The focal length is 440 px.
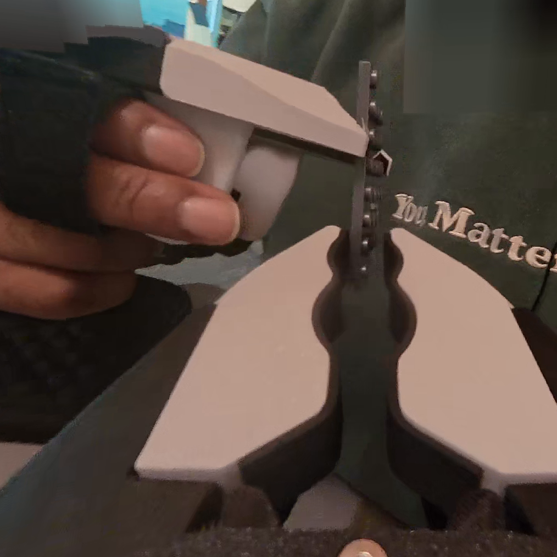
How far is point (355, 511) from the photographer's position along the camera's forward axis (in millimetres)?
256

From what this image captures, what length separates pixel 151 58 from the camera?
0.120 meters

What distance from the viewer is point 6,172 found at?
12.8cm

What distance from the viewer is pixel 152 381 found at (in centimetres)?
8.2

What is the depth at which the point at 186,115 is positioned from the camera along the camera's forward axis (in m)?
0.132

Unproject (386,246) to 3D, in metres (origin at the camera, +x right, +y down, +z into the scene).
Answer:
(0.030, -0.009, 0.117)

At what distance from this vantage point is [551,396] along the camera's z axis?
6.7cm

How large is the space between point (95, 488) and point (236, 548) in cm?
2.4

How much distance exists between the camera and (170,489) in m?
0.066

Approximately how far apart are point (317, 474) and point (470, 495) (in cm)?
2.5

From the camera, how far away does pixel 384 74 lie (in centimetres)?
27.5

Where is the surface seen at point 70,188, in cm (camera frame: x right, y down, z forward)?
(-5.1, -2.4, 12.8)

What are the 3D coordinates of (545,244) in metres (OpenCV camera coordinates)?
(0.137, -0.018, 0.203)

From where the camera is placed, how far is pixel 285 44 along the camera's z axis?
33.0 cm
